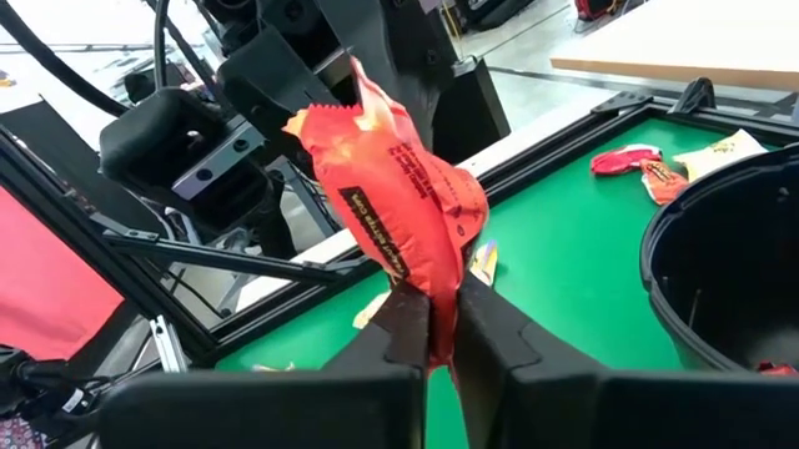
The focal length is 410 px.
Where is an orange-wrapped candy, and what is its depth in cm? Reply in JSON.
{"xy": [408, 201], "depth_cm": 9.2}
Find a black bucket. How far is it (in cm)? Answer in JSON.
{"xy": [719, 248], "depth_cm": 24.2}
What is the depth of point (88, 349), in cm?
271.0
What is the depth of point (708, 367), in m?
0.16
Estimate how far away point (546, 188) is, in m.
0.54
